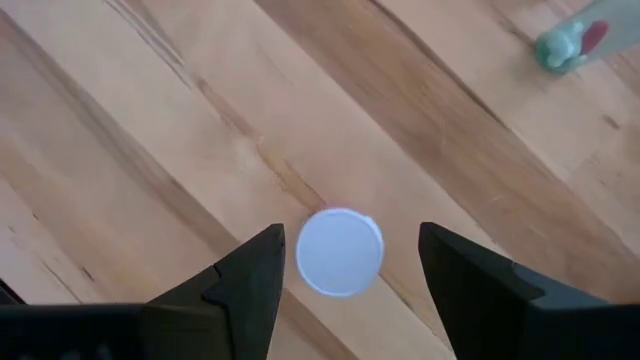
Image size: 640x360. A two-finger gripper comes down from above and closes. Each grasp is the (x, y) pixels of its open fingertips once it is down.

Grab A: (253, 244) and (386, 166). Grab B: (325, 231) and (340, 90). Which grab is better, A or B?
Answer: A

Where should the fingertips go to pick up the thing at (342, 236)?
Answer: [[273, 247], [395, 221]]

